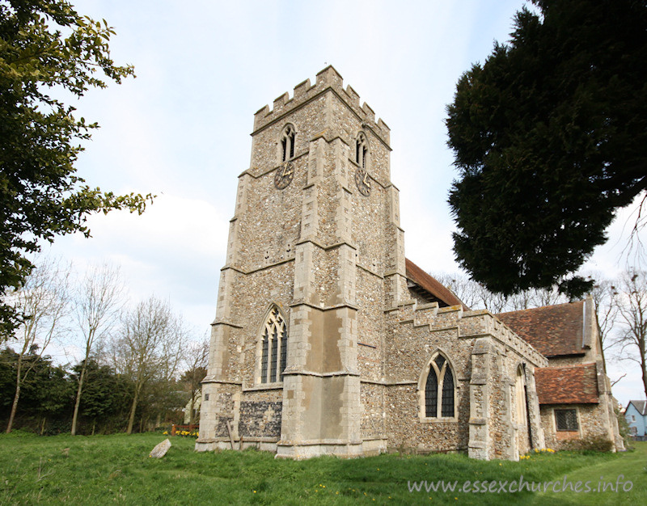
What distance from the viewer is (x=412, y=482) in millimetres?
8875

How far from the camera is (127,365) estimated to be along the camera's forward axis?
28.2 m

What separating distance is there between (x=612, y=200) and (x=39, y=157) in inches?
320

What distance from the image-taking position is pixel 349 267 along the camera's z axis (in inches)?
619

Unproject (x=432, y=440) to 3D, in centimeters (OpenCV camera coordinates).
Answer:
(399, 686, 1460)

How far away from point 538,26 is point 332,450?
42.5 feet

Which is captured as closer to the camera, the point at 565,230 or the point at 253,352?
the point at 565,230

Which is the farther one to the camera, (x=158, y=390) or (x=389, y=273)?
(x=158, y=390)

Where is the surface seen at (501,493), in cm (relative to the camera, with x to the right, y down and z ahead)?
(375, 507, 839)

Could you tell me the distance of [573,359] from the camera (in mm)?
21297

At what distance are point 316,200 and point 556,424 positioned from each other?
14911 mm

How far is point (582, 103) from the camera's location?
18.7 feet

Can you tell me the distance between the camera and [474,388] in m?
13.6

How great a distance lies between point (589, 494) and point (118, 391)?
26.6 m

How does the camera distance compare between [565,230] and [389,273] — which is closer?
[565,230]

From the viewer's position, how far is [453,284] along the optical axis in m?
37.2

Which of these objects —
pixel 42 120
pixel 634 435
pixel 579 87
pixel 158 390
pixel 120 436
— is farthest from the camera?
pixel 634 435

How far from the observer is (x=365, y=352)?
16.0 meters

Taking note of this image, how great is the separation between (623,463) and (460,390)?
6.05 m

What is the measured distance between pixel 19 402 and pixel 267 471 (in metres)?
21.3

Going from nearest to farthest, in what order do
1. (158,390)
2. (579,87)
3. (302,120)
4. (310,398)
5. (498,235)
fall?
(579,87) < (498,235) < (310,398) < (302,120) < (158,390)

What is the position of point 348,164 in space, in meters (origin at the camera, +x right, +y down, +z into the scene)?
(1.13, -4.06, 18.28)

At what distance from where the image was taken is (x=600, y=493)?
9055 mm
